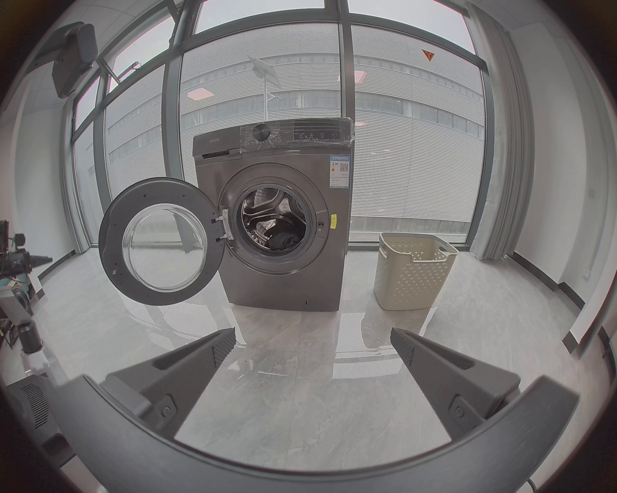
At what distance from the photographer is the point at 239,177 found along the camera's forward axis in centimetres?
54.6

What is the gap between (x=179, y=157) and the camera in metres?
1.14

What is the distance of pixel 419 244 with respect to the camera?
85.6 cm

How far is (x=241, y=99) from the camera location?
97.0cm

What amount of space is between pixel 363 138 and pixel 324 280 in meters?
1.05

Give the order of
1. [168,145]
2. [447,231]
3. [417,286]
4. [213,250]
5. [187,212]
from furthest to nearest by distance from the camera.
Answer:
[447,231] > [168,145] > [417,286] > [213,250] > [187,212]

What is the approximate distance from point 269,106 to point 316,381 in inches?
64.91

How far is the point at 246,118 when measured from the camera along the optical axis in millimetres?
1043

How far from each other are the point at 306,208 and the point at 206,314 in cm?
74.9

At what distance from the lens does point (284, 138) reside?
1.553 feet

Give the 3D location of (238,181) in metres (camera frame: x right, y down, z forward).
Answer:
(-0.256, -0.234, 0.556)

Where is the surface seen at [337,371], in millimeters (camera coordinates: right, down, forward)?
(104, 467, 525)

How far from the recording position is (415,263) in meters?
0.65

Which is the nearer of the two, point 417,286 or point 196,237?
point 196,237

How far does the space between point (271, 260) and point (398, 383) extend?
69.7 cm

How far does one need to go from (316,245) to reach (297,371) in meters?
0.49

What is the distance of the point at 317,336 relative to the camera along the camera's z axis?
678 millimetres

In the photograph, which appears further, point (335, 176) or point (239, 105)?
point (239, 105)

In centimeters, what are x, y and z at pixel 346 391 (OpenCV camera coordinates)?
(13.0, 50.3, 45.3)

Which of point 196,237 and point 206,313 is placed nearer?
point 196,237

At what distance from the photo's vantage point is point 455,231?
1.37 meters

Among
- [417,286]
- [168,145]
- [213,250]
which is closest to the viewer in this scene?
[213,250]

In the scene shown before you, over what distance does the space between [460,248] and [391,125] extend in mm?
1436
